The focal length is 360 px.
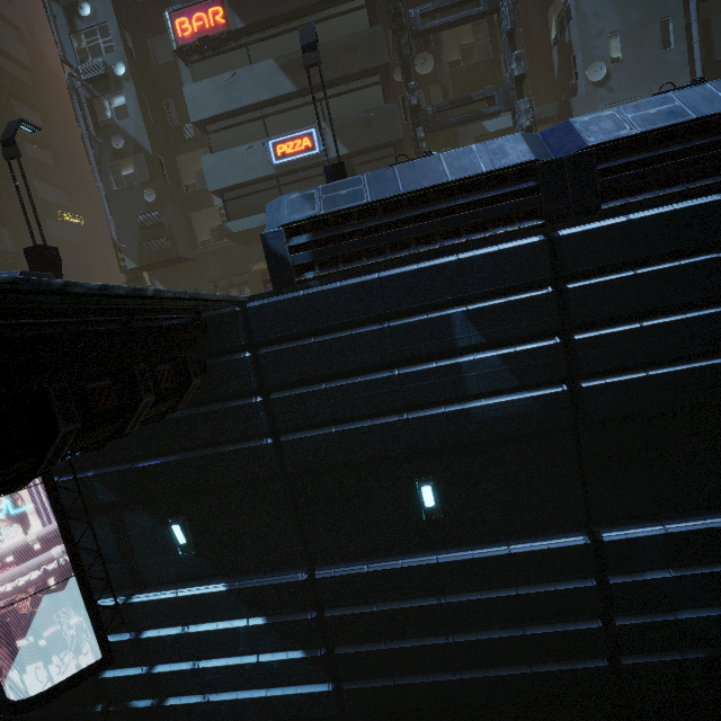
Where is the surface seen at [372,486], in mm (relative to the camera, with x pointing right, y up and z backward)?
(253, -2681, -7695)

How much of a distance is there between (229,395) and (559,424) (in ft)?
21.7

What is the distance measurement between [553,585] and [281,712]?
6977mm

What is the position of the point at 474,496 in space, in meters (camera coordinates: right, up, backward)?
(2.38, -2.83, -7.52)

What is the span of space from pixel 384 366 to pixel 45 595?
33.3ft

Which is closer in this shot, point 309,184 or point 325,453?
point 325,453

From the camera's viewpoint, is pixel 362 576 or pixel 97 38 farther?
pixel 97 38

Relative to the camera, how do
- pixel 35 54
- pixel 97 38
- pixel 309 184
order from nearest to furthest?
1. pixel 309 184
2. pixel 97 38
3. pixel 35 54

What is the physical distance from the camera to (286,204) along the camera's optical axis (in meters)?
7.68

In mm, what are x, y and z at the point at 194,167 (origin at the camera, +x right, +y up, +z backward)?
(-8909, 10359, -19328)

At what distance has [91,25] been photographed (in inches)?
682

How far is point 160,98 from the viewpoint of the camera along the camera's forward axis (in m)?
19.0

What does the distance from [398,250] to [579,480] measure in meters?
5.92

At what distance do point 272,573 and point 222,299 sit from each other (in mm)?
6227

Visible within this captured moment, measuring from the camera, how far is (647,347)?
6586 mm

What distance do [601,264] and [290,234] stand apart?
5.94 metres

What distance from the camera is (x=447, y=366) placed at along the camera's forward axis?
22.9 feet

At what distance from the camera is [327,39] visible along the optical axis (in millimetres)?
15406

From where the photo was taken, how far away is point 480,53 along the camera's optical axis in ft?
61.4

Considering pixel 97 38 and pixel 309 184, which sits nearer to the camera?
pixel 309 184

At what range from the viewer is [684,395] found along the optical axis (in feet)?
21.8

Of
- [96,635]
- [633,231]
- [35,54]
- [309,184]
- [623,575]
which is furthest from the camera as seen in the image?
[35,54]

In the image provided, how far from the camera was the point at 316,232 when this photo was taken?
24.1 feet
